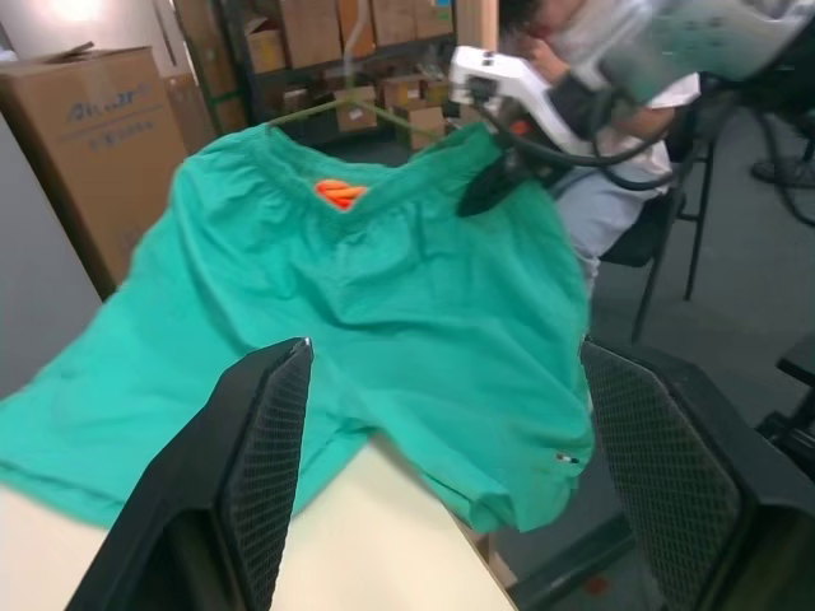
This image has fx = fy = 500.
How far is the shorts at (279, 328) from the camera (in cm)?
40.1
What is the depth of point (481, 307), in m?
0.381
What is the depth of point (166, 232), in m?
0.454
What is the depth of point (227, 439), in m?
0.068
